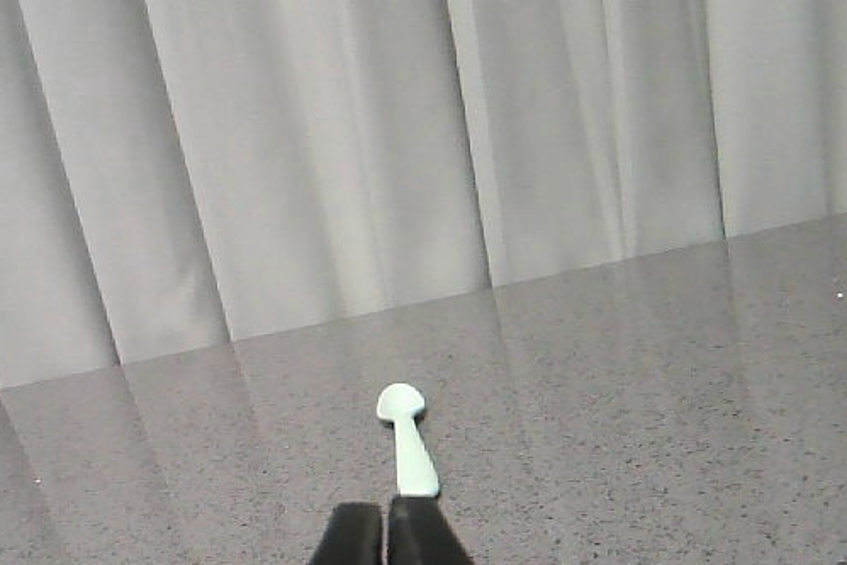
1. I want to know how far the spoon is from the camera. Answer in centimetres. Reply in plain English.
The distance between the lens and the spoon is 55.9 centimeters.
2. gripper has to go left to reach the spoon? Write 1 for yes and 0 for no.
0
